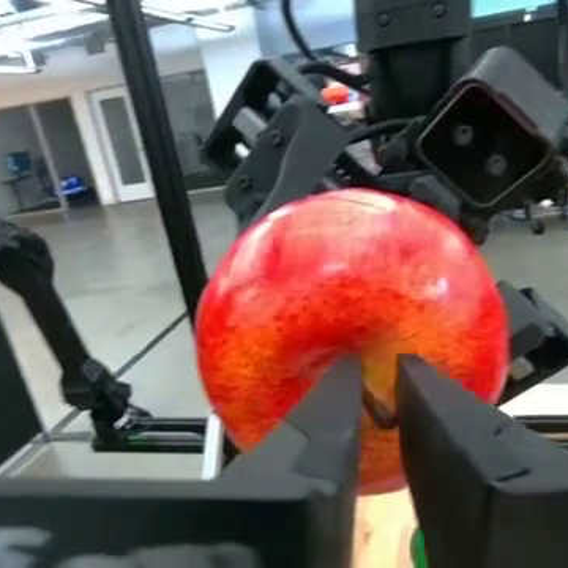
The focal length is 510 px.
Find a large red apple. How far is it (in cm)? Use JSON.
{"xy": [352, 276], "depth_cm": 10.6}
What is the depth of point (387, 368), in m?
0.110
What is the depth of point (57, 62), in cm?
497.8
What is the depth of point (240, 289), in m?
0.112
